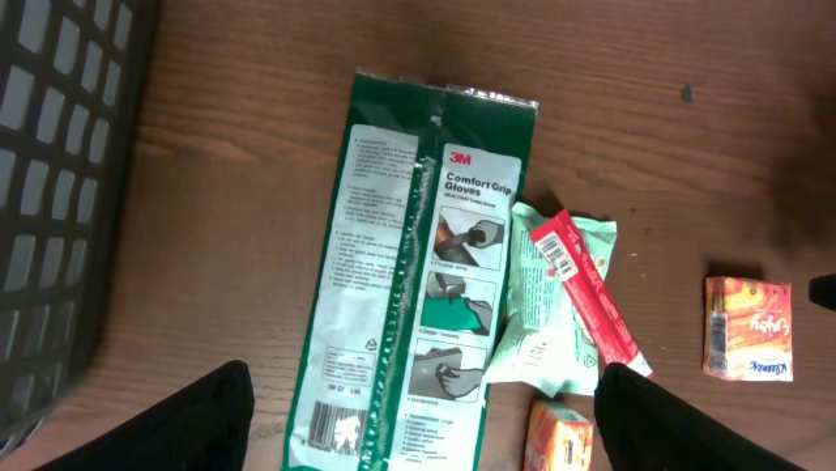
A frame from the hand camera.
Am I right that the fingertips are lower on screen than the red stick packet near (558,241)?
yes
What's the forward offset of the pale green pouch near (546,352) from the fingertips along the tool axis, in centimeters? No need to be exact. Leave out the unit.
15
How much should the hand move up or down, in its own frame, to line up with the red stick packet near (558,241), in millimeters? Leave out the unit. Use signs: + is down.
56
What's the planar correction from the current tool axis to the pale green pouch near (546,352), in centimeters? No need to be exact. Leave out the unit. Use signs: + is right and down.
(8, 12)
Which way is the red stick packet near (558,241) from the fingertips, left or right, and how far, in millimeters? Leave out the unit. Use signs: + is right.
92
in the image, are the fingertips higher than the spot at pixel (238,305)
no
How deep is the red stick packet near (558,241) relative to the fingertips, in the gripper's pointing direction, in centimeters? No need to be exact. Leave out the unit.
18
